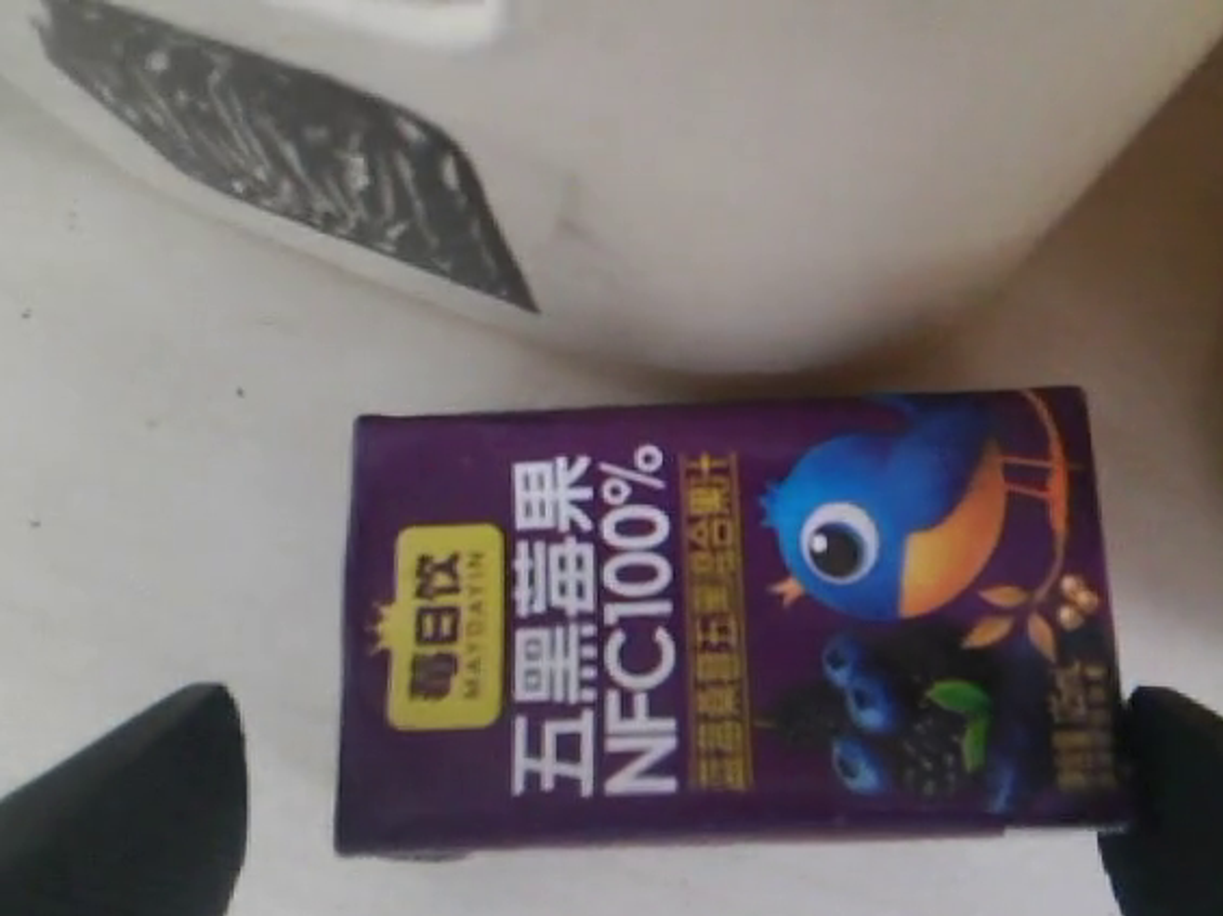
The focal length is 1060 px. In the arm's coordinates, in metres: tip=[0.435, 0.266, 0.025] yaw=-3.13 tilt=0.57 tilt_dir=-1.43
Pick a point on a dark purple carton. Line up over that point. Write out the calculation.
Dark purple carton: pixel (713, 626)
Going straight down, the gripper lands at: (684, 756)
Error right in the image ≈ 0.003 m
Error up in the image ≈ 0.014 m
Image right, in the arm's axes = (cos(yaw), sin(yaw)) = (cos(-3.13), sin(-3.13)) = (-1.000, -0.012)
Image up, in the arm's axes = (-sin(yaw), cos(yaw)) = (0.012, -1.000)
Move = error right × image right + error up × image up = 0.003 × (-1.000, -0.012) + 0.014 × (0.012, -1.000) = (-0.003, -0.014) m
Goal = tip + move = (0.435, 0.266) + (-0.003, -0.014) = (0.432, 0.252) m
Length of the move = √((-0.003)² + (-0.014)²) = 0.014 m
Already lined up (within 0.02 m)? 0.014 < 0.02, so yes
